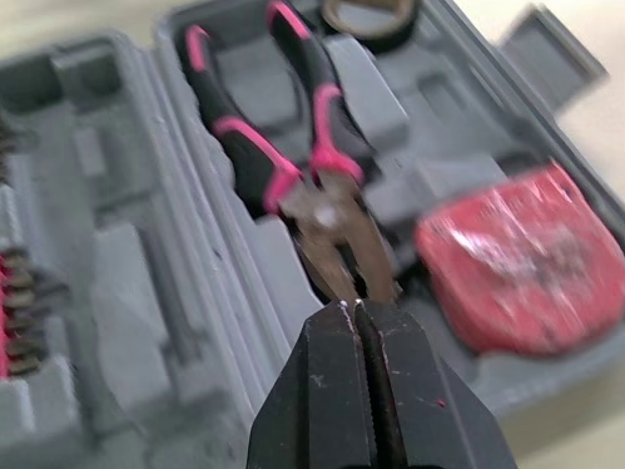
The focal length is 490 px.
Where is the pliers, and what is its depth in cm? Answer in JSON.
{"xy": [325, 212], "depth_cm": 16.8}
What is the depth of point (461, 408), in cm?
6.4
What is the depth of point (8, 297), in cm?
16.4
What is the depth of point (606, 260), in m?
0.146
